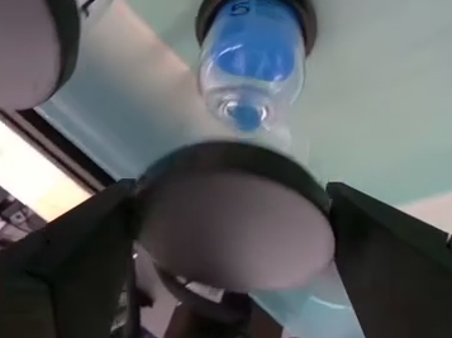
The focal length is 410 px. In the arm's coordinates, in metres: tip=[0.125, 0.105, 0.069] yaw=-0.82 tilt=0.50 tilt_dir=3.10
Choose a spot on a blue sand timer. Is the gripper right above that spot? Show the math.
Blue sand timer: pixel (251, 72)
Where the gripper would land: (253, 140)
Gap right in the image ≈ -0.006 m
Gap up in the image ≈ 0.017 m
Image right, in the arm's axes = (cos(yaw), sin(yaw)) = (cos(-0.82), sin(-0.82)) = (0.682, -0.731)
Image up, in the arm's axes = (-sin(yaw), cos(yaw)) = (0.731, 0.682)
Move = gap right × image right + gap up × image up = -0.006 × (0.682, -0.731) + 0.017 × (0.731, 0.682) = (0.008, 0.016) m
New position = tip + move = (0.125, 0.105) + (0.008, 0.016) = (0.133, 0.121) m
Distance to move = √(0.008² + 0.016²) = 0.018 m
Lined up (within 0.02 m)? 0.018 < 0.02, so yes
